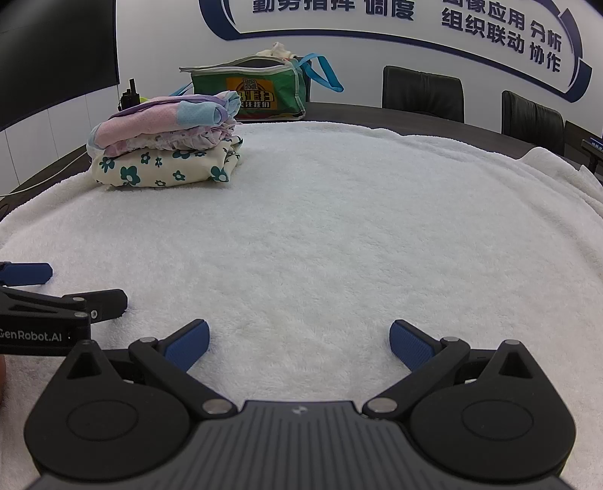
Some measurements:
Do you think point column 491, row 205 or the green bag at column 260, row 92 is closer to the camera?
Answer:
I'd say point column 491, row 205.
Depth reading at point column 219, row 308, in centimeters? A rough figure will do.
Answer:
Its depth is about 17 cm.
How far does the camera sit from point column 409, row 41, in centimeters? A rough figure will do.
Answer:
About 181 cm.
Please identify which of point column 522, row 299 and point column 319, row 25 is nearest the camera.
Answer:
The closer one is point column 522, row 299.
